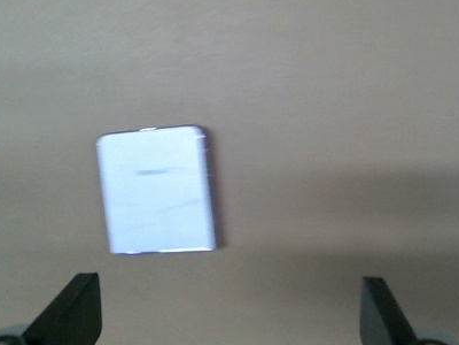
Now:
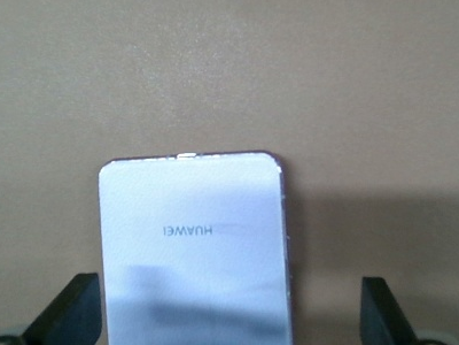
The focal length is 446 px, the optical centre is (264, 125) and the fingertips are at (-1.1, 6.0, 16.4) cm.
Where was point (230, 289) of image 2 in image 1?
[175, 205]
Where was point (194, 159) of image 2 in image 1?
[154, 131]
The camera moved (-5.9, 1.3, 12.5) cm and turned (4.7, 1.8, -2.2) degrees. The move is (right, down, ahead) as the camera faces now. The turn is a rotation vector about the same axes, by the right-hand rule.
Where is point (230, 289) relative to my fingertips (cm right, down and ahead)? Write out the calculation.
Match in image 1: (175, 205)
Lens distortion: small
Without the rotation = (175, 205) rotated by (-4.7, -1.8, 2.2) degrees = (155, 240)
Parallax in x = 155 - 230 = -75 px
Pixels from centre = 155 - 264 = -109 px
Depth = (focal length * move right - pixels from centre * move ahead) / parallax = (446 * (-5.9) - (-109) * 12.5) / (-75) = (-2631.4 - (-1362.5)) / (-75) = -1268.9 / (-75) = 16.9 cm
Right of the camera = (x - centre x) * depth / focal length = (230 - 264) * 16.9 / 446 = -1.3 cm
Down from the camera = (y - centre y) * depth / focal length = (289 - 125) * 16.9 / 446 = 6.2 cm
Offset = (right, down, depth) - fingertips = (-1.3, 6.2, 16.9) - (-1.1, 6.0, 16.4) = (-0.2, 0.2, 0.5) cm
Is that point where the fingertips would close? yes
